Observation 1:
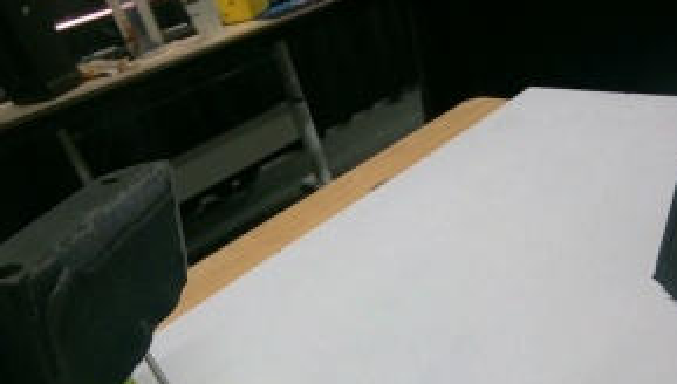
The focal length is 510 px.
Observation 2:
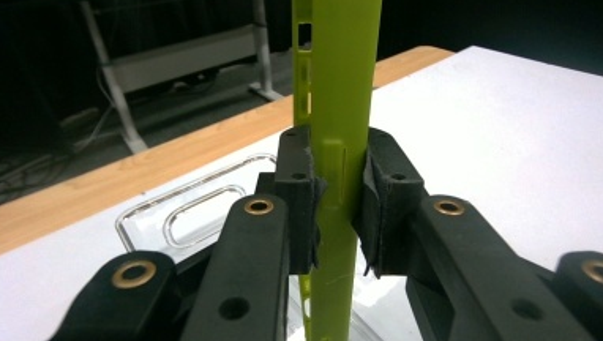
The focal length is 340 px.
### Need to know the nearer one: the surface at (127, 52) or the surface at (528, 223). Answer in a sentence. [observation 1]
Between the surface at (127, 52) and the surface at (528, 223), the one closer to the camera is the surface at (528, 223).

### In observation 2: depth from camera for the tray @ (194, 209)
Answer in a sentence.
Relative to the camera, the tray @ (194, 209) sits at a depth of 1.0 feet.

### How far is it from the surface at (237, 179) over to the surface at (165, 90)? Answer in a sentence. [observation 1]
The distance of the surface at (237, 179) from the surface at (165, 90) is about 1.8 feet.

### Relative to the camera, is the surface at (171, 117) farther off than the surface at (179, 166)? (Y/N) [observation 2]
Y

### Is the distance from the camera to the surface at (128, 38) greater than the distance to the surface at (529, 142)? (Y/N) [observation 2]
Y

